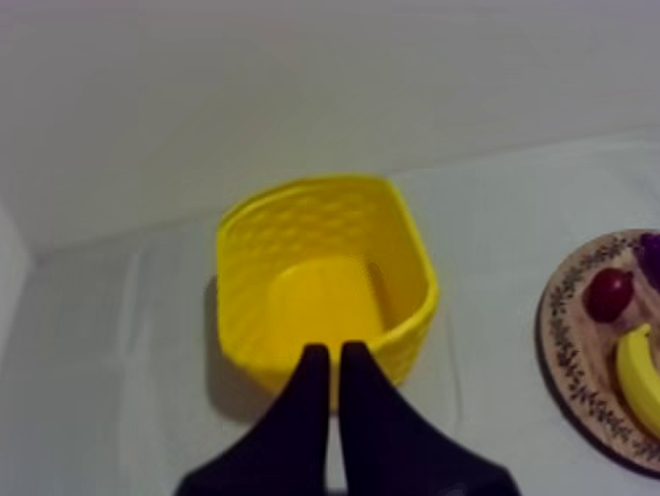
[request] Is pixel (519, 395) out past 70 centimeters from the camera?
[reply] no
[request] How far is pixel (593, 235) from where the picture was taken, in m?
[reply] 0.59 meters
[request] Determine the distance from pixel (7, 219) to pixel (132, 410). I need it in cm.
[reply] 40 centimeters
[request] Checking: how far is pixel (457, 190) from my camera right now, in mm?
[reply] 693 millimeters
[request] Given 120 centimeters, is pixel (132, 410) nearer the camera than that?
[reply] yes
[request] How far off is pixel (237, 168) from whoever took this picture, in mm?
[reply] 697 millimeters
